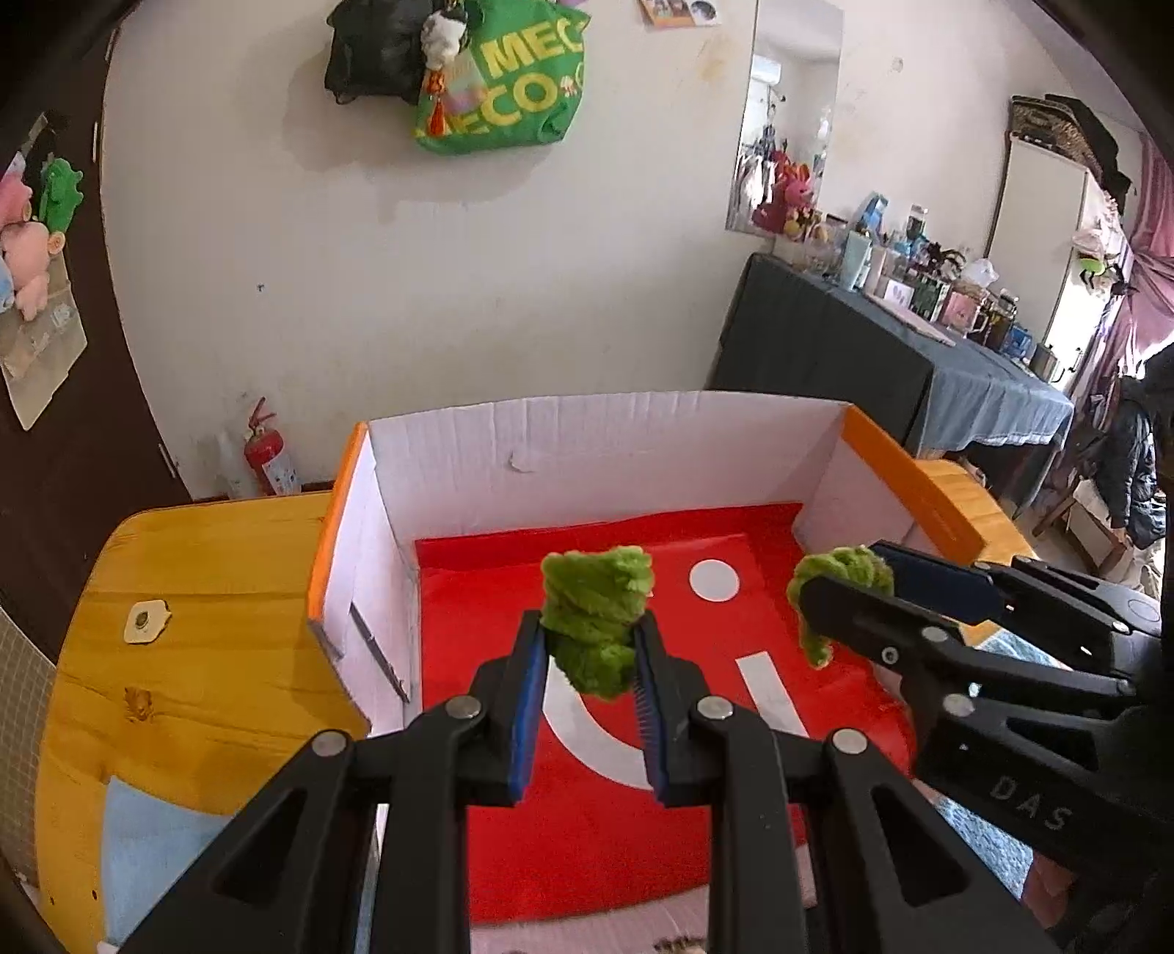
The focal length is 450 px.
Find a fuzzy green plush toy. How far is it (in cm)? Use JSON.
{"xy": [596, 594], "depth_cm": 10.5}
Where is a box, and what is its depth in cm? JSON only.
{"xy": [430, 481], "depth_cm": 22.3}
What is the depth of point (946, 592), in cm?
11.5
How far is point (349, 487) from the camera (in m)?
0.160
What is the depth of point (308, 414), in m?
1.088
